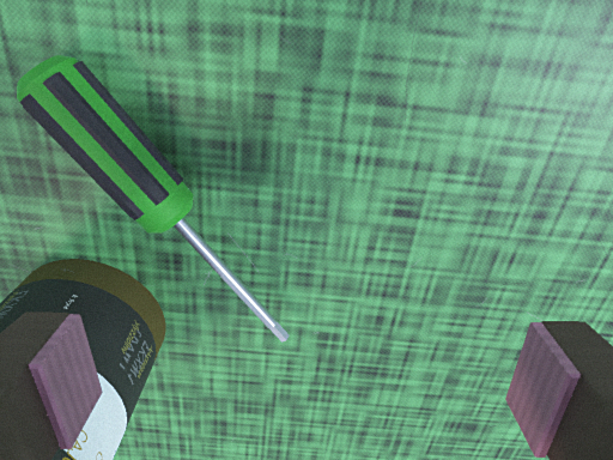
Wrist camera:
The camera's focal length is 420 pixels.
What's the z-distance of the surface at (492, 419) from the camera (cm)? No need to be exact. 23 centimeters
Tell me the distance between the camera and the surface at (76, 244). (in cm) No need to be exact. 18 centimeters
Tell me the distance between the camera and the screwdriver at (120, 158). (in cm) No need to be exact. 14 centimeters
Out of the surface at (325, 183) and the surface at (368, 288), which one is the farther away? the surface at (368, 288)
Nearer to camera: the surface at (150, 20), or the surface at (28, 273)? the surface at (150, 20)
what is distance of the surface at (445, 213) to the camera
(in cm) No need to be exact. 17 centimeters
